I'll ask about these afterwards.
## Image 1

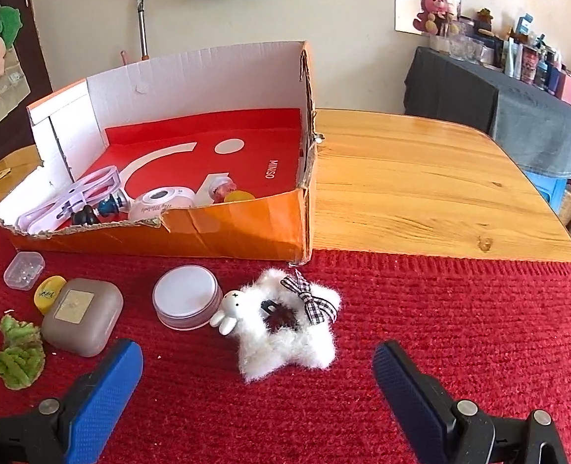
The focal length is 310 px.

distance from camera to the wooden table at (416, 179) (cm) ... 27.5
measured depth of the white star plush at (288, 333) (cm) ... 13.9
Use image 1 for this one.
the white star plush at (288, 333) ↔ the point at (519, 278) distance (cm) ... 17.2
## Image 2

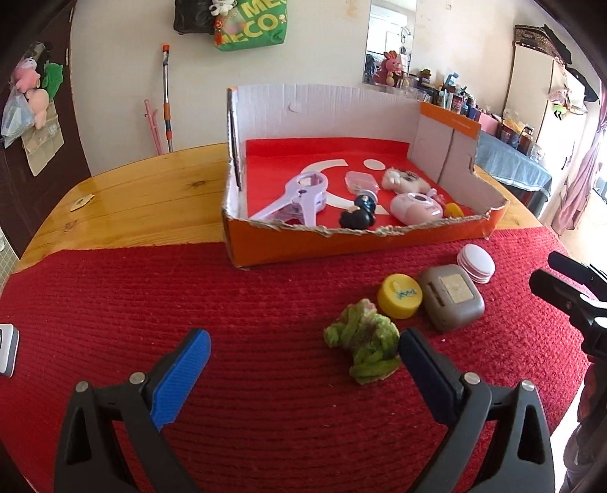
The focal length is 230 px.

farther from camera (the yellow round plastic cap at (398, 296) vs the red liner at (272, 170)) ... red liner
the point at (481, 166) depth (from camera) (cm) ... 72.1
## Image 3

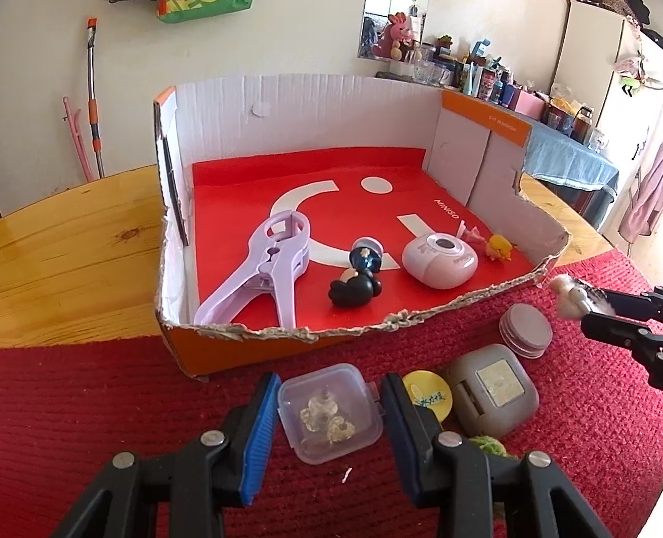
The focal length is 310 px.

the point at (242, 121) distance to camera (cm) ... 25.4
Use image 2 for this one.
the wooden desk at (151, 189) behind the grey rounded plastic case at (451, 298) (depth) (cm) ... 12.8
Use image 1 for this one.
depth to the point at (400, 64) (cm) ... 109.0
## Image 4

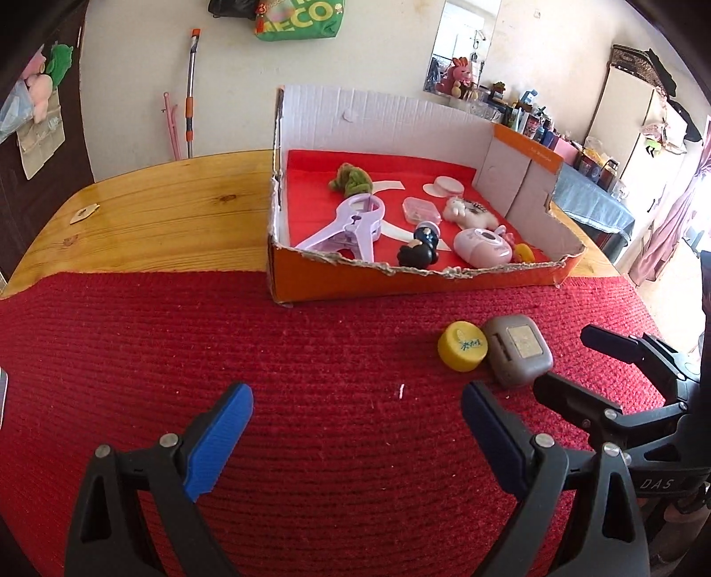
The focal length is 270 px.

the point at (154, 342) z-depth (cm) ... 13.1
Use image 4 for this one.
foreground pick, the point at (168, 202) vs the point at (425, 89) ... point at (168, 202)
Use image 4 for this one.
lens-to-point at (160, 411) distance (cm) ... 10.7
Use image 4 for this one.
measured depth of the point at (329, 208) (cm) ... 23.5
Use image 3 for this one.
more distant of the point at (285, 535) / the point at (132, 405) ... point at (132, 405)
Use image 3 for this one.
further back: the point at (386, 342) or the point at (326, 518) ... point at (386, 342)
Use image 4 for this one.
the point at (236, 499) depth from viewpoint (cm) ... 9.0
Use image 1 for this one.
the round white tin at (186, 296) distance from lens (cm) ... 15.9
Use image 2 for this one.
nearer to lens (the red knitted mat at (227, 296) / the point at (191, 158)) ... red knitted mat at (227, 296)
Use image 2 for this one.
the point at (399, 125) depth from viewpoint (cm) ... 29.3
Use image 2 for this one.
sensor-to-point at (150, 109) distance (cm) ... 83.2
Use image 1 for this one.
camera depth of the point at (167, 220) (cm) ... 15.3
